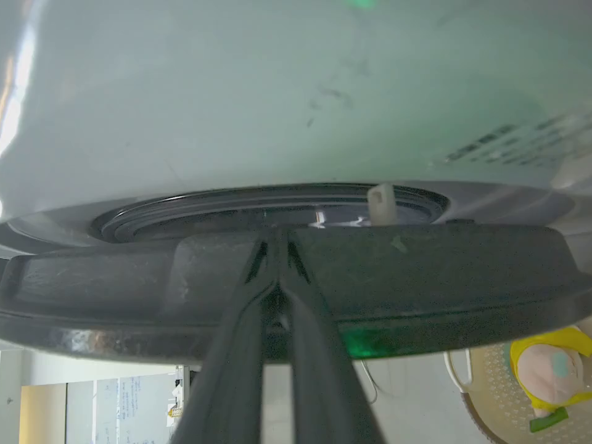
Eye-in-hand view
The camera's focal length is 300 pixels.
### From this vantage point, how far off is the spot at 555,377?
Approximately 38.6 centimeters.

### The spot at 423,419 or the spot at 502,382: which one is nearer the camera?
The spot at 502,382.

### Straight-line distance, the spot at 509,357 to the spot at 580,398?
Approximately 11.6 centimeters.

